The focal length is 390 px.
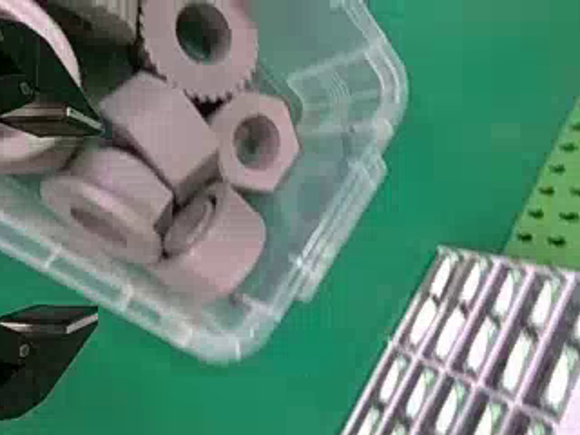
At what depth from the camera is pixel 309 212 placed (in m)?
0.325

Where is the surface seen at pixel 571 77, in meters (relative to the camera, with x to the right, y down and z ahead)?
(0.537, -0.269, 0.777)

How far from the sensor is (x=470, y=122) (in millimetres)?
622

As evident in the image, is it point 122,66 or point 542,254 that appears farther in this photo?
point 542,254

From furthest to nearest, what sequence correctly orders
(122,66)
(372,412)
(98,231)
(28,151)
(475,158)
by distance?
(475,158), (372,412), (122,66), (98,231), (28,151)

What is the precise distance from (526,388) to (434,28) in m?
0.466

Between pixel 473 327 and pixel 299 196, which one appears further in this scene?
pixel 473 327

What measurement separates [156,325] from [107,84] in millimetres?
216

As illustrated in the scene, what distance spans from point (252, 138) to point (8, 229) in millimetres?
253

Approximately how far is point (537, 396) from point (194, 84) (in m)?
0.453

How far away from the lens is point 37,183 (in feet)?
0.990

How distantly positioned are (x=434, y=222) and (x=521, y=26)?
371 mm

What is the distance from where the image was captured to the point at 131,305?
8.91 inches

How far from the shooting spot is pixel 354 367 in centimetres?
54.0

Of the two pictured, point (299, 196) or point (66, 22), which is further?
point (299, 196)

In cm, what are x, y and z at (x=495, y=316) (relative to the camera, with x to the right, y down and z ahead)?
(24.8, 12.0, 48.6)

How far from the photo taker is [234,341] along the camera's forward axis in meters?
0.274

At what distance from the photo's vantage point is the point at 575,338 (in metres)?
0.419

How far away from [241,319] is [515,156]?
0.621 metres

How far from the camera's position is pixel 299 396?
0.492 meters

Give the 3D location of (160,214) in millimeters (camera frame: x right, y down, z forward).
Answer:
(-98, -2, 290)

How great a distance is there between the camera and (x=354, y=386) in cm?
54.3

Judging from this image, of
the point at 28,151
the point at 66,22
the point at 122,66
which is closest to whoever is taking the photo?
the point at 28,151
